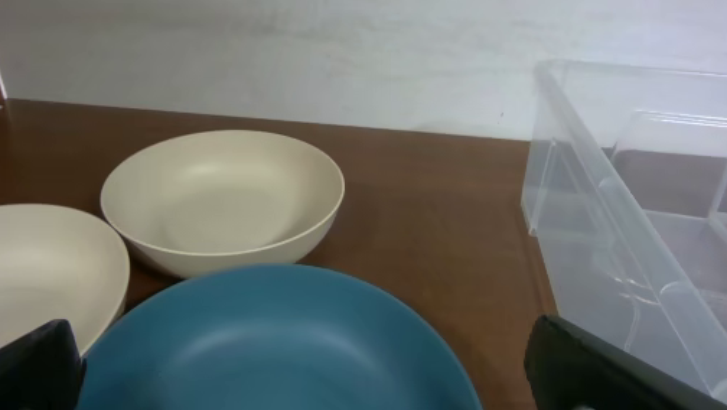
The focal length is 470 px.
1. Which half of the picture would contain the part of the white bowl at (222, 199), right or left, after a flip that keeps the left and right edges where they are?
left
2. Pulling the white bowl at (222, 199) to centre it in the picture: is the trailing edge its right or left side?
left
